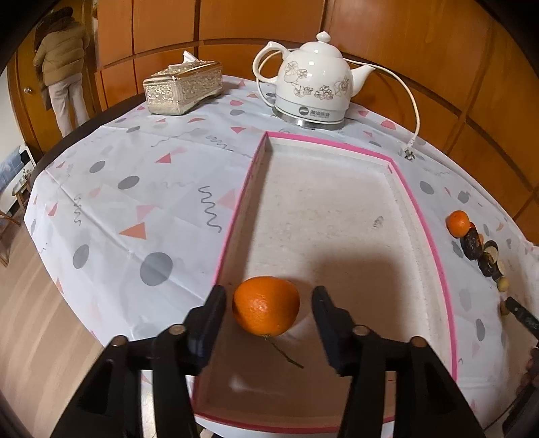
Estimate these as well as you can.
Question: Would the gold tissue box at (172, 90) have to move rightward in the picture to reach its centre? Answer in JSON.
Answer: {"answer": "yes"}

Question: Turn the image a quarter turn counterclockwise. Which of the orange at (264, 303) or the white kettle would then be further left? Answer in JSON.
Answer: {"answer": "the white kettle"}

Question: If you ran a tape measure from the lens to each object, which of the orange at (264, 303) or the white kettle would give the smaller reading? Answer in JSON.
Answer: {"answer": "the orange"}

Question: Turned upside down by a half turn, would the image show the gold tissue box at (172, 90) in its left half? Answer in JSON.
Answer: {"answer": "no"}

